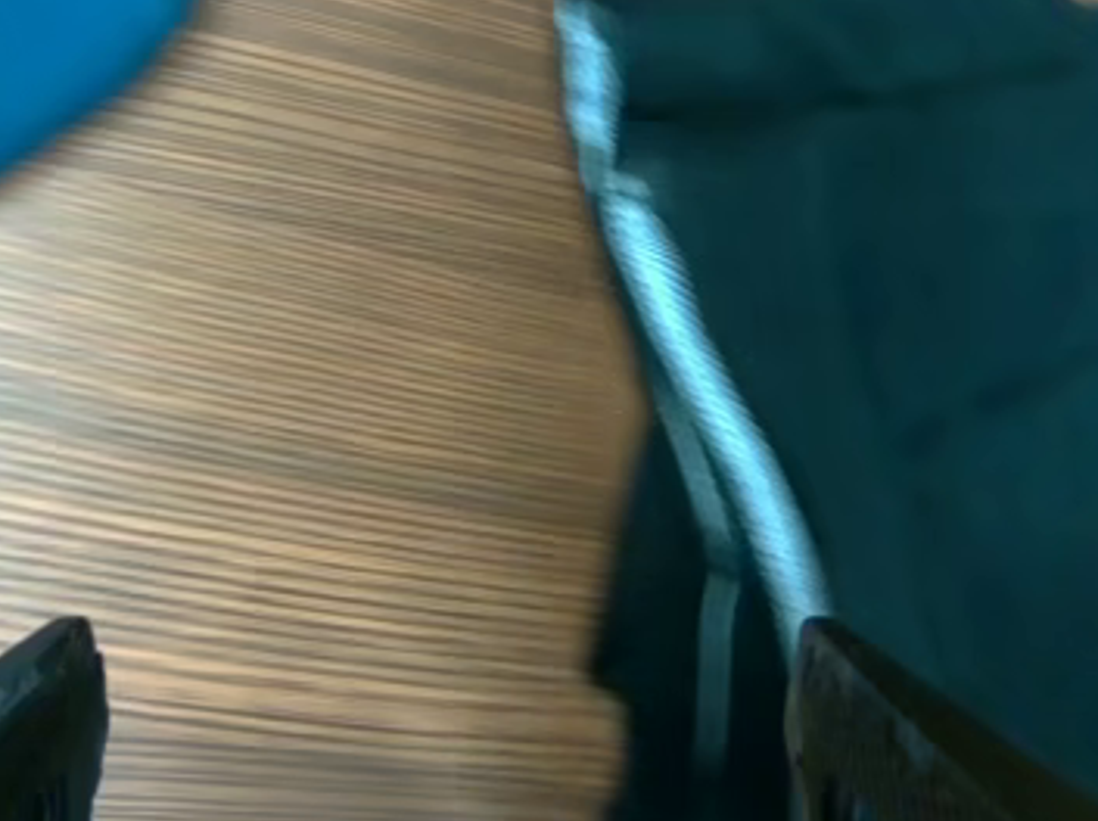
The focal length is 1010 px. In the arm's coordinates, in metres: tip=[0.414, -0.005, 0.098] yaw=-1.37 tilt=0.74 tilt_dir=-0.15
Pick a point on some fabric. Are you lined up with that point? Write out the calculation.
Fabric: pixel (1024, 228)
Spot straight below the gripper: (278, 599)
Error right in the picture ≈ 0.186 m
Error up in the picture ≈ 0.093 m
Picture right, in the arm's axes = (cos(yaw), sin(yaw)) = (cos(-1.37), sin(-1.37)) = (0.199, -0.980)
Picture up, in the arm's axes = (-sin(yaw), cos(yaw)) = (0.980, 0.199)
Move = error right × picture right + error up × picture up = 0.186 × (0.199, -0.980) + 0.093 × (0.980, 0.199) = (0.128, -0.164) m
Goal = tip + move = (0.414, -0.005) + (0.128, -0.164) = (0.542, -0.169) m
Length of the move = √(0.128² + (-0.164)²) = 0.208 m
Lined up (within 0.02 m)? 0.208 ≥ 0.02, so no
